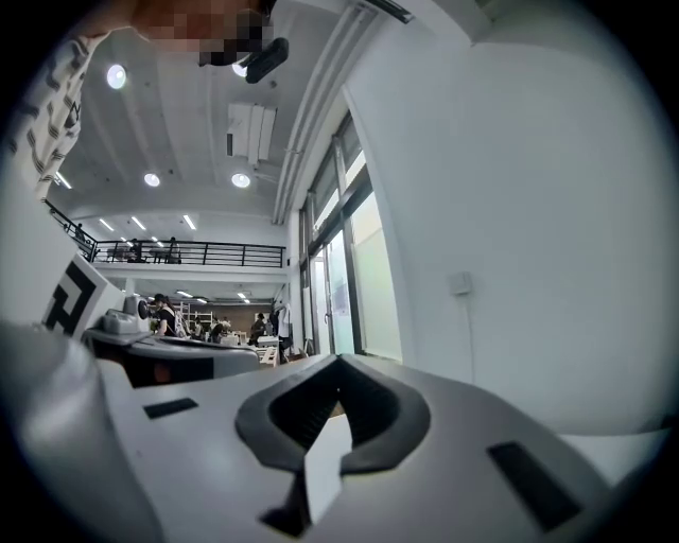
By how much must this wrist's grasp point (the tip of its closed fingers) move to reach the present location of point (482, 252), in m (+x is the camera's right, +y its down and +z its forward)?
(0.539, -0.130, 0.380)

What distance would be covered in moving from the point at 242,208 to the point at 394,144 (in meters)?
5.796

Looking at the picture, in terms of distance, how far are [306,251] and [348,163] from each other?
2.199 metres

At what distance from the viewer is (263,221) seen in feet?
17.659

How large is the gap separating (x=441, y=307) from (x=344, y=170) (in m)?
2.559

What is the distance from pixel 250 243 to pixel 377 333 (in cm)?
513.4

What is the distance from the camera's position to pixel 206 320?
230.48 inches

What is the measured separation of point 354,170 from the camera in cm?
208.5

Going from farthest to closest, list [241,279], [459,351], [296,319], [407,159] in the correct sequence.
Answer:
[241,279] → [296,319] → [407,159] → [459,351]

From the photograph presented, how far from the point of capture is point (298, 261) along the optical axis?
4.411m

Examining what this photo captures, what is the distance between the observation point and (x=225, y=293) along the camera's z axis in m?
5.704

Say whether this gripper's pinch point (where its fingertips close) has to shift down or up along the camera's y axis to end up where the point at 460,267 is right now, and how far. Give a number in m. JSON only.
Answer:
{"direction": "up", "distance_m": 0.076}

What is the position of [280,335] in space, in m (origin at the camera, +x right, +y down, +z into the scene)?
(-1.460, 1.514, 3.611)

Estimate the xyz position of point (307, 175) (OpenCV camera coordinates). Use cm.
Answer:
(-84.6, -245.9, 361.3)

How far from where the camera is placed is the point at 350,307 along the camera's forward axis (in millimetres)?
1917

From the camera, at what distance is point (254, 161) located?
347.8cm

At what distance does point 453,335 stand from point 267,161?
5.272 metres

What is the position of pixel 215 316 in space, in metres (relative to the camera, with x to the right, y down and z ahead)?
(-5.463, 1.893, 5.849)

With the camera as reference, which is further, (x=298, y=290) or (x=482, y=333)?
(x=298, y=290)

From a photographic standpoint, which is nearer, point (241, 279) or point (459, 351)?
point (459, 351)

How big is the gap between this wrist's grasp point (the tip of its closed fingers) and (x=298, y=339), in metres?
4.205

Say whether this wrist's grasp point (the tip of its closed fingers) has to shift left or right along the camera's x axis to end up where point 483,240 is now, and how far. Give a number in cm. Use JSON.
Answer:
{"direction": "right", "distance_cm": 54.4}

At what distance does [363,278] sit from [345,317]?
63.6 cm

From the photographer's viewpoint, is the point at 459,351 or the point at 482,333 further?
the point at 459,351

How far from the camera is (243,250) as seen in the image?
4844mm

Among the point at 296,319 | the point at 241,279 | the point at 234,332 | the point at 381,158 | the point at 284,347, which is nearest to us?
the point at 381,158

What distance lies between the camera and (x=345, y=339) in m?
2.095
